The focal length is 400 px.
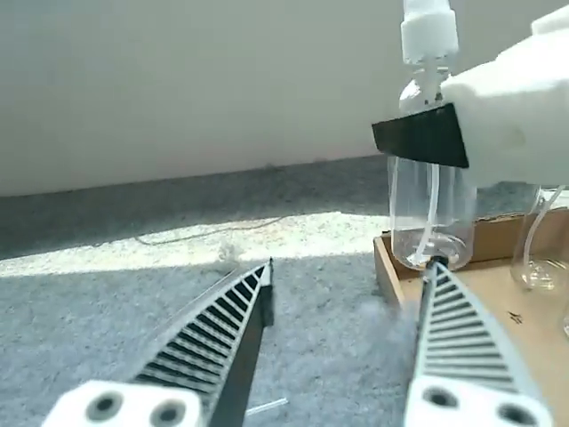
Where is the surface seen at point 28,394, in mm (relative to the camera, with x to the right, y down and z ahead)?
(-176, 124, 274)

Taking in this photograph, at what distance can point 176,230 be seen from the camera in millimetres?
406

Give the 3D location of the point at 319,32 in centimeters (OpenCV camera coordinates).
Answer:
(3.5, -18.2, 40.5)

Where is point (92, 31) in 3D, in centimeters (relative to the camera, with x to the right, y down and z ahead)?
(-19.1, -18.1, 40.1)

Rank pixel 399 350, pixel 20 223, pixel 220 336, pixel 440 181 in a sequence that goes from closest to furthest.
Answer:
pixel 220 336, pixel 440 181, pixel 399 350, pixel 20 223

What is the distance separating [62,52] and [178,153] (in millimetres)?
153

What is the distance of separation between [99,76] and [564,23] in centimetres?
42.7

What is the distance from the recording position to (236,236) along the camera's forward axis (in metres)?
0.387

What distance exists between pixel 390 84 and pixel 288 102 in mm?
112

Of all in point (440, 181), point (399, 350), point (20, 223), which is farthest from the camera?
point (20, 223)

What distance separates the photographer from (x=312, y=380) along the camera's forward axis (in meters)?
0.258

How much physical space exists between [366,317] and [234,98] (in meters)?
0.277

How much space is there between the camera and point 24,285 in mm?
366

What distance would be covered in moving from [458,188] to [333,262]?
0.189 m

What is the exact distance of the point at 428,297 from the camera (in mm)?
111

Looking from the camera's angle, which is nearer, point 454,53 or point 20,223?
point 454,53

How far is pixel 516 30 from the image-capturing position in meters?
0.406

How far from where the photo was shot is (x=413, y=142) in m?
0.154

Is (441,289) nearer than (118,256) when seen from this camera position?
Yes

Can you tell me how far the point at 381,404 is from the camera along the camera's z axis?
0.240 meters

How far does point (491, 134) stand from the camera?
0.409 feet

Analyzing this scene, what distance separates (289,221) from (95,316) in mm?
188

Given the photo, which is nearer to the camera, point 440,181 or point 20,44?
point 440,181
